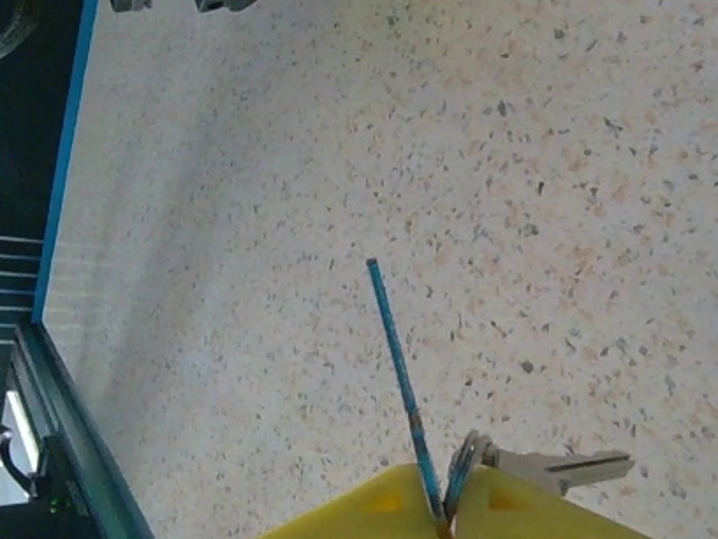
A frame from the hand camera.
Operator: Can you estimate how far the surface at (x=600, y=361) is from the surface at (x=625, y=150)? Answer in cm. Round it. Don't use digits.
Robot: Five centimetres
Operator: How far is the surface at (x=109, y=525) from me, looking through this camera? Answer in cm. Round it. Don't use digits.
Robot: Forty-four centimetres
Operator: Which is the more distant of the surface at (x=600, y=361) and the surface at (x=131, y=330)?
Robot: The surface at (x=131, y=330)
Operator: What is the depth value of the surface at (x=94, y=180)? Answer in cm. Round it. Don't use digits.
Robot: Fifty-six centimetres
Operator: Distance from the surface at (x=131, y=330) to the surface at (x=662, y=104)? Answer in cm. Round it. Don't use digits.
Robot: Thirty-eight centimetres
